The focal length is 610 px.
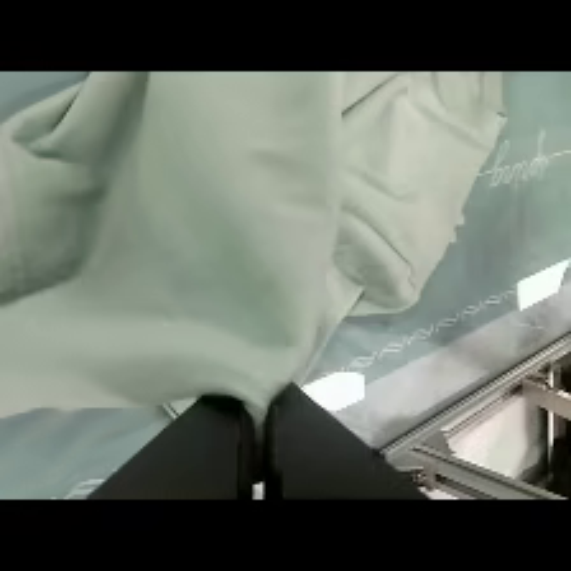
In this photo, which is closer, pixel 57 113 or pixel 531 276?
pixel 57 113

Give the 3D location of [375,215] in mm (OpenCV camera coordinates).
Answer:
(77, -56, 431)

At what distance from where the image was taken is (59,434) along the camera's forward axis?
11.87 inches

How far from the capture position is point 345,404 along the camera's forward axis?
0.43m

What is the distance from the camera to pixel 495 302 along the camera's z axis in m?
0.54

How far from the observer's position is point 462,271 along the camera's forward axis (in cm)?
50.8

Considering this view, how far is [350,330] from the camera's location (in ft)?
1.40

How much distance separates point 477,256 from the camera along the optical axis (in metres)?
0.52

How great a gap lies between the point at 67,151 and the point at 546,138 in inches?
18.29

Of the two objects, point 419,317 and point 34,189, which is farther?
point 419,317

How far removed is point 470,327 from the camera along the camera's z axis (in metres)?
0.52

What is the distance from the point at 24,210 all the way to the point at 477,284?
0.38m

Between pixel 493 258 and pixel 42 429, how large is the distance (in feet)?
1.32

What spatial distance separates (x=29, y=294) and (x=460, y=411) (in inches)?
14.45

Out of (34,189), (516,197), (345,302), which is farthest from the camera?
(516,197)

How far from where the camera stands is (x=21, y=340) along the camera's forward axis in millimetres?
282

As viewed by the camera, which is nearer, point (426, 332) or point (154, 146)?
point (154, 146)

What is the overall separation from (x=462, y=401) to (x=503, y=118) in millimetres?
246

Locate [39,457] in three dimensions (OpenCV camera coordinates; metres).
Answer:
(-0.110, 0.079, 0.296)

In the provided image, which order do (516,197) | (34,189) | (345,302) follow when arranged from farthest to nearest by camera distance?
(516,197)
(345,302)
(34,189)

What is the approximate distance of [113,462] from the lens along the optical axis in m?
0.32

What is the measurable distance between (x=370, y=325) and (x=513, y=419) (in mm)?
229

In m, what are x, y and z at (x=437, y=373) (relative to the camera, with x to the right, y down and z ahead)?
(0.138, 0.063, 0.495)
